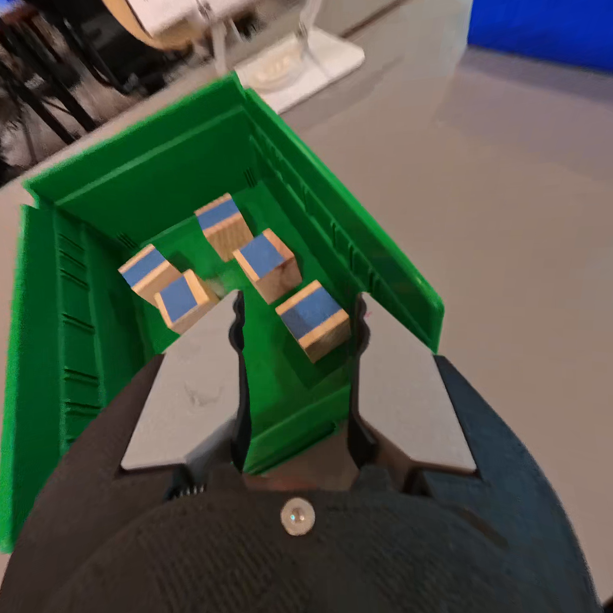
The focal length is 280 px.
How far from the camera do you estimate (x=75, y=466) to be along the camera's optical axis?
0.058m

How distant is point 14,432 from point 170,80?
2987 mm

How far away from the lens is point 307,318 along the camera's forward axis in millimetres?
199

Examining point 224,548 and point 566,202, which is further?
point 566,202

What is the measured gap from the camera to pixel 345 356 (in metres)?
0.221

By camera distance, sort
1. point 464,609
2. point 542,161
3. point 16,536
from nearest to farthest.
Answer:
point 464,609
point 16,536
point 542,161

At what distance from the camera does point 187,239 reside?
31.8cm

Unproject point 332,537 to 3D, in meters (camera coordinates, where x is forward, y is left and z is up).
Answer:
(0.046, -0.004, -0.039)

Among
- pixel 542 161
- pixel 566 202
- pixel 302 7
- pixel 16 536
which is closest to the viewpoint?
pixel 16 536

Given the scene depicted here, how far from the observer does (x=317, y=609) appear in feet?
0.125

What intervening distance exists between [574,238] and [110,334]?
38.4cm

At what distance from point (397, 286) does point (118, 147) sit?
27.7 cm

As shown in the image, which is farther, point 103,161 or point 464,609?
point 103,161

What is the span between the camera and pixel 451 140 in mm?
309

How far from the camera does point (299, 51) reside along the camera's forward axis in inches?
17.81

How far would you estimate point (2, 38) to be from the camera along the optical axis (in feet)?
7.414

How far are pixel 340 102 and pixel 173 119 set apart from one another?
226 millimetres

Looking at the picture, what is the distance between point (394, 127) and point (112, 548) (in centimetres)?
40.5

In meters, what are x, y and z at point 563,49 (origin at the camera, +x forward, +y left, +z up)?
(0.318, -0.272, 0.271)

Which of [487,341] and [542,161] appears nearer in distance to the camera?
[487,341]

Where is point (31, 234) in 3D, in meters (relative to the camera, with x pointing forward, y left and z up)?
(0.218, 0.213, 0.055)

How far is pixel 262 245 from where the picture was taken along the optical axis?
23.8cm

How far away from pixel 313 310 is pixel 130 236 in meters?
0.246
